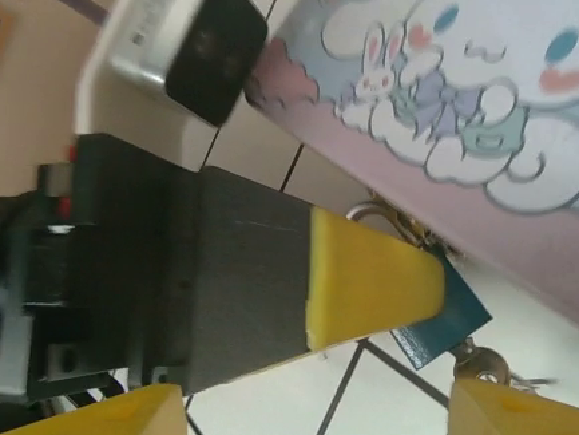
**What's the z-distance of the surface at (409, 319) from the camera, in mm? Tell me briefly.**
From where the picture was taken, the surface at (409, 319) is about 133mm away.

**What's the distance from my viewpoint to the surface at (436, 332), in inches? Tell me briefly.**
The estimated depth of the surface at (436, 332) from the camera is 5.4in.

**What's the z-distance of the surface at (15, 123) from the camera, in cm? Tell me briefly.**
The surface at (15, 123) appears at a camera distance of 65.0cm.

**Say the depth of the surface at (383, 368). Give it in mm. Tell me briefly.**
From the lens, the surface at (383, 368) is about 220mm away.

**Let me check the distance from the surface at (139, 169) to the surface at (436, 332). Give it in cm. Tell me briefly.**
The distance from the surface at (139, 169) to the surface at (436, 332) is 9.0cm.

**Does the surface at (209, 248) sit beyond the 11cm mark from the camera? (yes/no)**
yes

